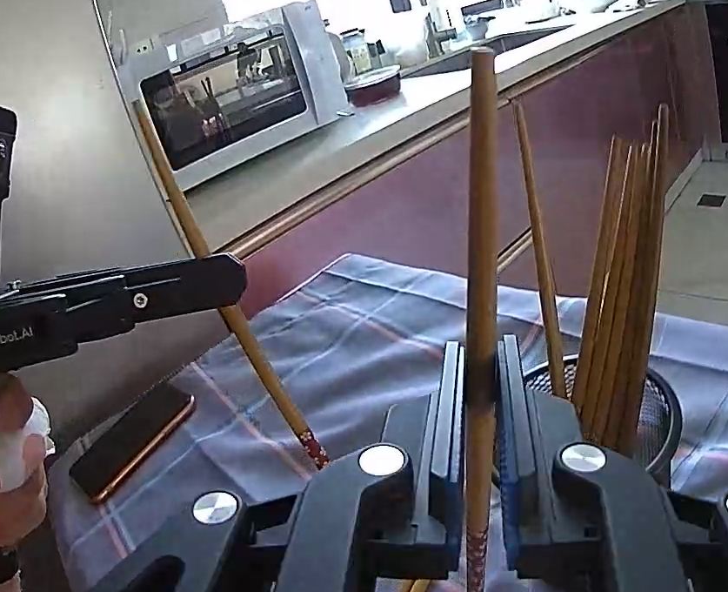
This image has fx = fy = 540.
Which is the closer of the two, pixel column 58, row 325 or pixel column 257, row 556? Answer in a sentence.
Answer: Pixel column 257, row 556 sits closer.
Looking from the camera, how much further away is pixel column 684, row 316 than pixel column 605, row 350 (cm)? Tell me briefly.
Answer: Roughly 110.2 cm.
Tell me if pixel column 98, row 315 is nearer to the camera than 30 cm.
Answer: Yes
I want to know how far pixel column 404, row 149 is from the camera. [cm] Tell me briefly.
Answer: Roughly 91.0 cm.
